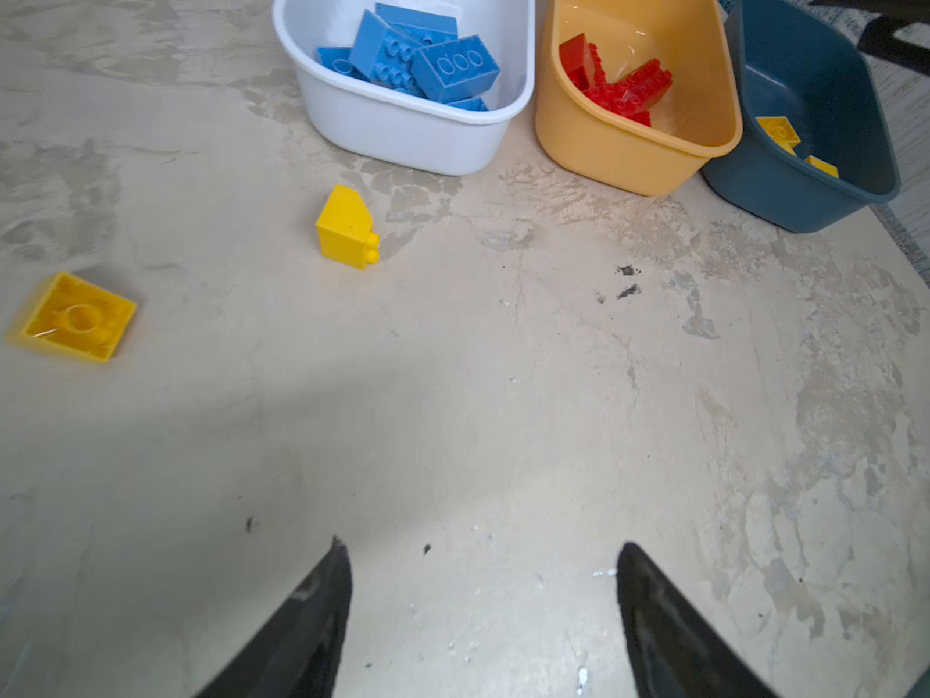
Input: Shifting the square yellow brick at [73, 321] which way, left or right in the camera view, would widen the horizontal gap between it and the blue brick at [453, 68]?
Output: Left.
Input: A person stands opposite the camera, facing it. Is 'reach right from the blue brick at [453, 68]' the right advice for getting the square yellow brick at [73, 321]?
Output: Yes.
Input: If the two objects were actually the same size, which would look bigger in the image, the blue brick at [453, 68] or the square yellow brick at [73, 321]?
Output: The square yellow brick.
